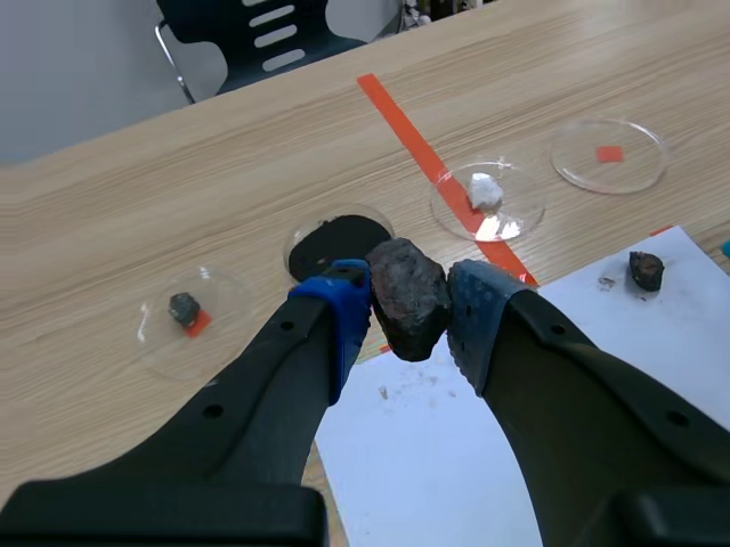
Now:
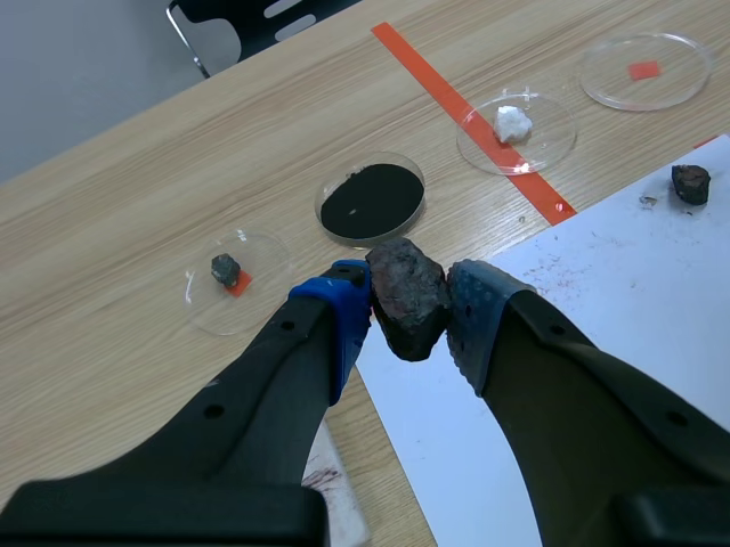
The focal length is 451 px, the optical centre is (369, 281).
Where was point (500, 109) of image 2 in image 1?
[474, 175]
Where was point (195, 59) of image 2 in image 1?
[179, 79]
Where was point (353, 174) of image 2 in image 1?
[325, 222]
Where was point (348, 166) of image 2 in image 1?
[321, 214]
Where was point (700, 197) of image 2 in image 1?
[654, 285]
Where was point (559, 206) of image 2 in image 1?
[523, 278]
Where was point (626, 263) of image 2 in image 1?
hidden
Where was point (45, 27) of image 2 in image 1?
[25, 29]
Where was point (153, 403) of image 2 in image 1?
[89, 447]
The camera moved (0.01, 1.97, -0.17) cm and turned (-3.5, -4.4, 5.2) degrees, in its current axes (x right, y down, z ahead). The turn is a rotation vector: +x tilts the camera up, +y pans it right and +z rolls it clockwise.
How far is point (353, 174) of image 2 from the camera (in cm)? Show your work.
Same point in image 1: (325, 222)
Lens distortion: small
Without the rotation = (325, 222) rotated by (3.5, 4.4, -5.2) degrees = (353, 197)
Parallax in y = 197 − 174 = 23 px
Pixels from centre = 197 − 281 = -84 px
Depth = (focal length × move down − pixels from centre × move ahead) / parallax = (451 × 1.97 − (-84) × (-0.17)) / 23 = (888.47 − 14.28) / 23 = 874.19 / 23 = 38.0 cm
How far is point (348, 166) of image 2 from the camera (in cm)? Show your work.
Same point in image 1: (321, 214)
Lens distortion: small
Without the rotation = (321, 214) rotated by (3.5, 4.4, -5.2) degrees = (348, 189)
Parallax in y = 189 − 166 = 23 px
Pixels from centre = 189 − 281 = -92 px
Depth = (focal length × move down − pixels from centre × move ahead) / parallax = (451 × 1.97 − (-92) × (-0.17)) / 23 = (888.47 − 15.64) / 23 = 872.83 / 23 = 37.9 cm
